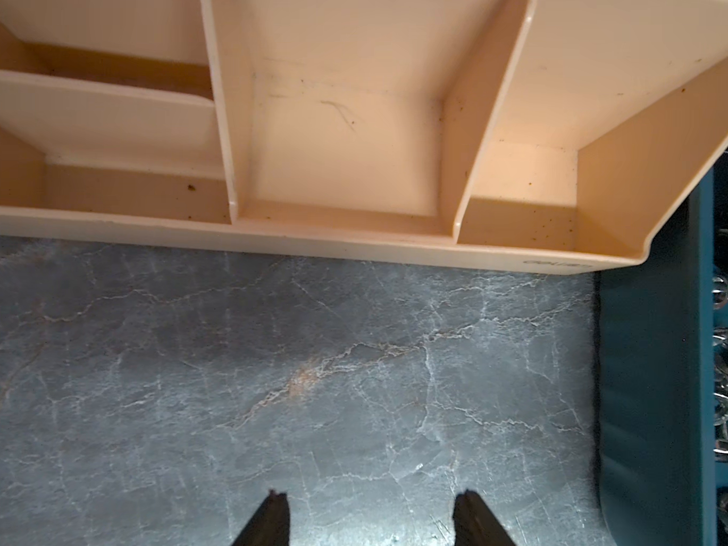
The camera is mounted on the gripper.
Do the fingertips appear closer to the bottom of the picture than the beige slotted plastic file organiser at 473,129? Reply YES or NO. YES.
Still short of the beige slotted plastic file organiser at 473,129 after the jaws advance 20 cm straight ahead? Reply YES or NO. NO.
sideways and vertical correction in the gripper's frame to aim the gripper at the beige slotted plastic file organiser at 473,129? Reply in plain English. The sideways and vertical offset from the gripper's axis to the beige slotted plastic file organiser at 473,129 is 34 mm to the right and 83 mm up.
